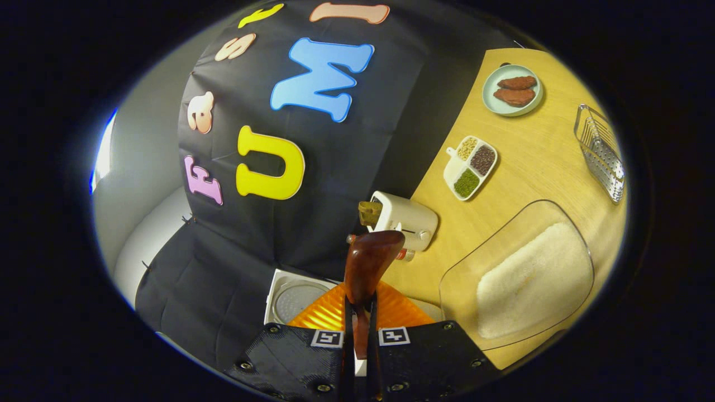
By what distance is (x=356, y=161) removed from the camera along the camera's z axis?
1.965 ft

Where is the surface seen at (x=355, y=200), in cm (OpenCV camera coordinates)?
(-1.1, -1.6, 69.9)

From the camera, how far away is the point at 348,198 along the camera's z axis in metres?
0.697

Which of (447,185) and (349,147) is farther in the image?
(349,147)

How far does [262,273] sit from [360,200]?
33.97 inches

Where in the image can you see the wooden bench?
[536,162]

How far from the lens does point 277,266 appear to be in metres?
0.968

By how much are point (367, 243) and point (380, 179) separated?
0.562 m

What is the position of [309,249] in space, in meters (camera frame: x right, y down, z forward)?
(-0.252, 0.267, 0.884)

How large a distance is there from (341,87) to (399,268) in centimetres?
71.9

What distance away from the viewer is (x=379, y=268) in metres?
0.091

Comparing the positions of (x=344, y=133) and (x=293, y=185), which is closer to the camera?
(x=344, y=133)

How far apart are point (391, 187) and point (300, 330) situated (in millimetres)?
619

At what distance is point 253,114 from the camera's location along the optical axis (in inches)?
19.97

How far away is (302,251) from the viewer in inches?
35.30

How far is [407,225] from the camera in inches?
17.07

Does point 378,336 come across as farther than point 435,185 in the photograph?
No

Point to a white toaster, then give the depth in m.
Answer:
(404,220), 0.430 m

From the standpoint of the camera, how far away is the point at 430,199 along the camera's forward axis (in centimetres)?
55.1
